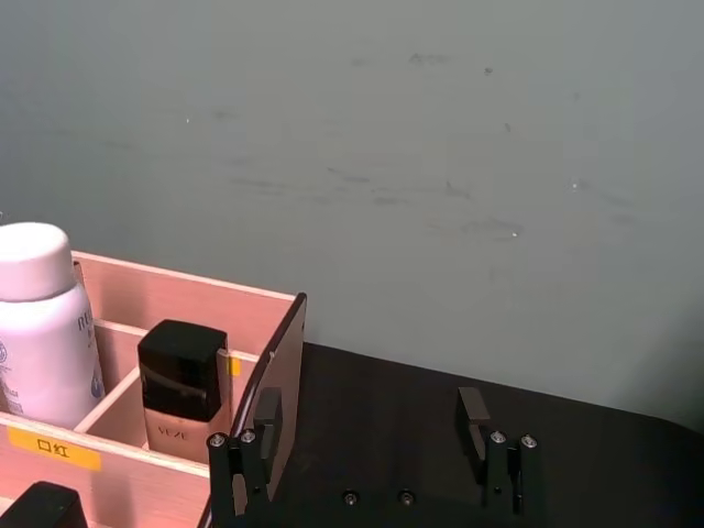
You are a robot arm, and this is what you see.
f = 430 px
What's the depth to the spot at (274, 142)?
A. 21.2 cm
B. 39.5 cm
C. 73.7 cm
B

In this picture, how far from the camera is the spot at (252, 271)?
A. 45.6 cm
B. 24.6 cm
A

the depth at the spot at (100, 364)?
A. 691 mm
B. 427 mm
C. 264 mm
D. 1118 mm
C

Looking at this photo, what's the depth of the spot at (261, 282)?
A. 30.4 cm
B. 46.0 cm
B

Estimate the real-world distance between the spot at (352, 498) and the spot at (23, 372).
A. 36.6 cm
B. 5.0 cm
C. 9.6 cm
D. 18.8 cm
D

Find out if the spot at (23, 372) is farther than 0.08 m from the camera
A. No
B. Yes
B

